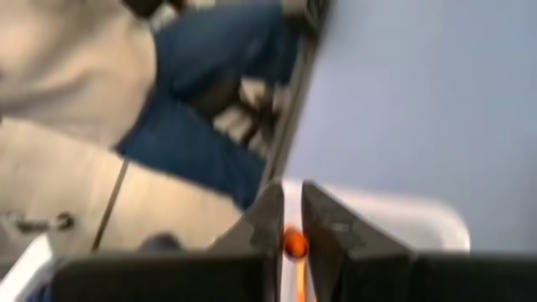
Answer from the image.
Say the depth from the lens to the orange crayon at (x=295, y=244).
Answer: Around 8.0 cm
